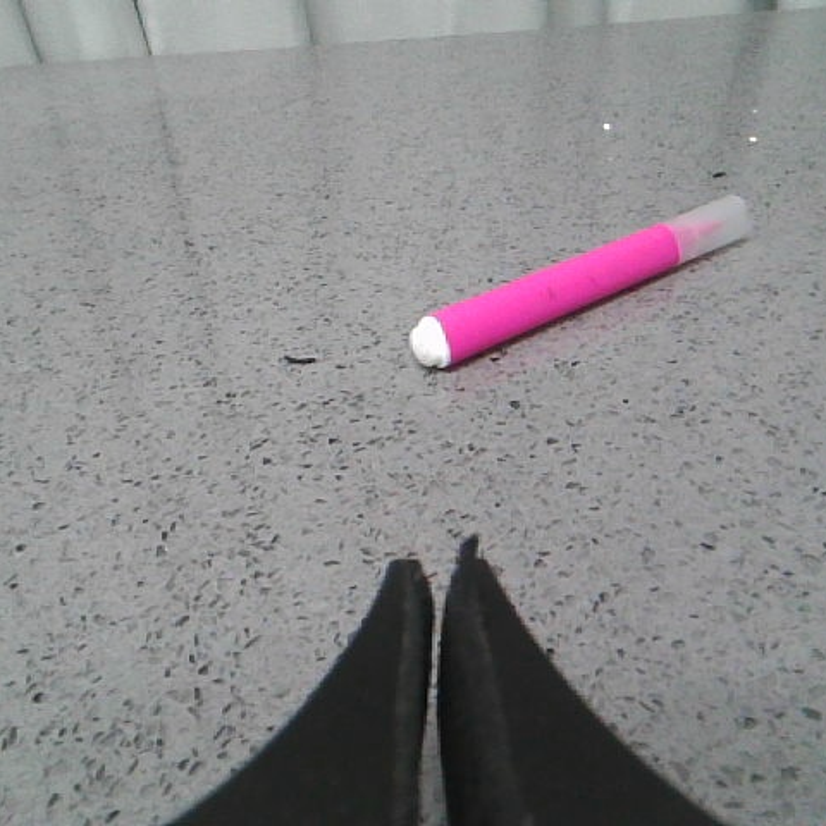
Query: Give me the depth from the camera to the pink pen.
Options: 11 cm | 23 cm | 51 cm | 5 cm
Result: 23 cm
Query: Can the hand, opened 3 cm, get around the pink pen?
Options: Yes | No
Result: Yes
